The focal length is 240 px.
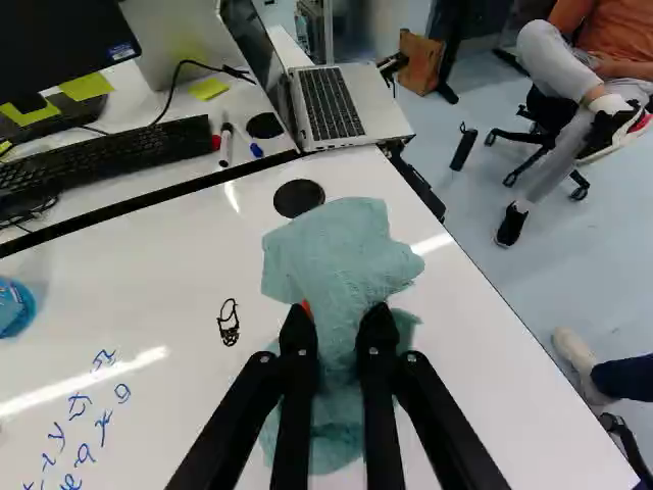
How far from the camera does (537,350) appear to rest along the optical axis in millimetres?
296

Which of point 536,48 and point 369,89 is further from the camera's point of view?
point 536,48

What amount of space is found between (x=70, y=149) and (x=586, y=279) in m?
1.897

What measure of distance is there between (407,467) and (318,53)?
2513 millimetres

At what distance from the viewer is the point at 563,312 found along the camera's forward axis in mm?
1083

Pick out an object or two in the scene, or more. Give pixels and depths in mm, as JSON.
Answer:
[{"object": "keyboard", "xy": [112, 159], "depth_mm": 428}, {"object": "small black drawing", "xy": [230, 322], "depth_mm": 321}, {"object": "open laptop", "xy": [333, 101], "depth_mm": 534}, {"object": "towel", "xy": [333, 256], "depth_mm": 137}]

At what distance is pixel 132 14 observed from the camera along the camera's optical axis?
0.450 meters

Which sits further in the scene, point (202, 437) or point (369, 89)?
point (369, 89)

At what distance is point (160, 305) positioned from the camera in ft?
1.093

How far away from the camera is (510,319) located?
316 mm

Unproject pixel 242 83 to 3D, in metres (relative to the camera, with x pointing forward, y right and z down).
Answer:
(0.605, -0.233, -0.428)

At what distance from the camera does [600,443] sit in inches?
9.74

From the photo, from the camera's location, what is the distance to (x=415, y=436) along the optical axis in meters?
0.258

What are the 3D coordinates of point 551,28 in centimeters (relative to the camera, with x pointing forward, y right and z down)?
(86.9, 81.2, -85.0)

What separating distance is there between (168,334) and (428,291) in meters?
0.349

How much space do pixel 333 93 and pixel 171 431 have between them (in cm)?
65.2

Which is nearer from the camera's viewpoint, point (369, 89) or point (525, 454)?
point (525, 454)

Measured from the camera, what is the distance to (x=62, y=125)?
0.517 meters
